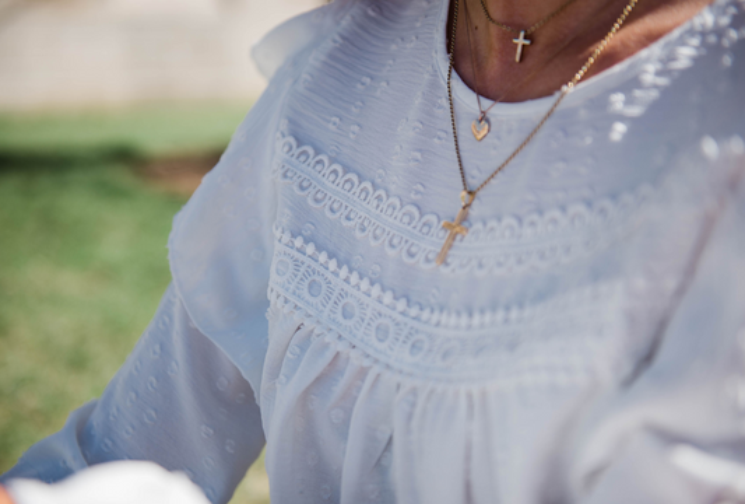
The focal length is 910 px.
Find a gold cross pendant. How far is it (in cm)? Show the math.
Pixel: (456, 226)
Opposite edges: (438, 265), (471, 191)
Apparent size = √((471 - 438)² + (265 - 191)²) = 81 px
True size ≈ 4.9 cm
Distance = focal length · true size / apparent size = 910 · 4.9 / 81 = 55.0 cm
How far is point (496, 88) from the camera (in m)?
0.566
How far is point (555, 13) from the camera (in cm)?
55.2
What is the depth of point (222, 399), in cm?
66.1
